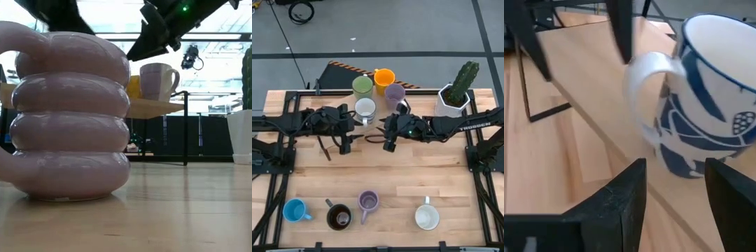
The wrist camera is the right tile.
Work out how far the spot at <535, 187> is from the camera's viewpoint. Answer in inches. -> 12.3 in.
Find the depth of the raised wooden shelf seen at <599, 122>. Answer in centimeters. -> 21.6 cm.
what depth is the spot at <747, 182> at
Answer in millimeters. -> 74 mm.
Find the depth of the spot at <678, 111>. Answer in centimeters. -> 14.2 cm.
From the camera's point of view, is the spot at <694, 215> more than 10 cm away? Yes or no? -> Yes.
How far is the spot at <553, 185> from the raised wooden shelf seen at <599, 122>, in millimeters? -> 153 mm.
